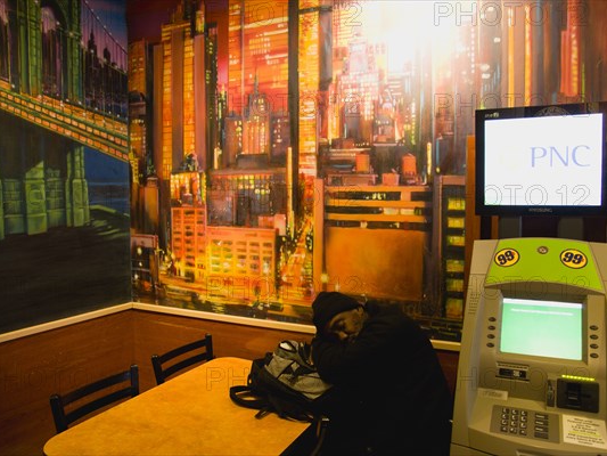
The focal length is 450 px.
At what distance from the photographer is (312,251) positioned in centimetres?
282

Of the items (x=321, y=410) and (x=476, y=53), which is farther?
(x=476, y=53)

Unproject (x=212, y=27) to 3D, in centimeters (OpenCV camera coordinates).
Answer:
(-61, -135, 309)

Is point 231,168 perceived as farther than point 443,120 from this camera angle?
Yes

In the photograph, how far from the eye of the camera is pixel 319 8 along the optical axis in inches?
107

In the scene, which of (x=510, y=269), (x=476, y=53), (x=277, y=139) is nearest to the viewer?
(x=510, y=269)

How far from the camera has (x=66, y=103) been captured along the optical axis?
3.03 m

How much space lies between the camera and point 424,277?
8.33 feet

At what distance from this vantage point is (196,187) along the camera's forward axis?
3219 mm

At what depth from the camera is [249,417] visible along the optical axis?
1.89 metres

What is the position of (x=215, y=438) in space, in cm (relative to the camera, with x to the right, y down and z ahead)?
(-33, 79, 172)

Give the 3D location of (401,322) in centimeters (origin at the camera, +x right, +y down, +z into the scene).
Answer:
(42, 40, 193)

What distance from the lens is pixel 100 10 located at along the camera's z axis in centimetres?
325

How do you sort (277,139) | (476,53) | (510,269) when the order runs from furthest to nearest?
(277,139) → (476,53) → (510,269)

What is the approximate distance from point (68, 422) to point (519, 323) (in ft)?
5.94

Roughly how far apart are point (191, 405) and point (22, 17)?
2.46 metres

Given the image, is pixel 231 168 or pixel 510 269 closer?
pixel 510 269

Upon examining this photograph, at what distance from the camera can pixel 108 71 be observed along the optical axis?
3332 mm

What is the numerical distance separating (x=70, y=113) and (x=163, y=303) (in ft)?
4.78

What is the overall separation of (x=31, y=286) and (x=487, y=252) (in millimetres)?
2619

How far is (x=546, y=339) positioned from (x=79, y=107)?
3059 mm

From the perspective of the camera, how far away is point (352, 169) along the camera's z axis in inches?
105

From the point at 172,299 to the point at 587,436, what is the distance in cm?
272
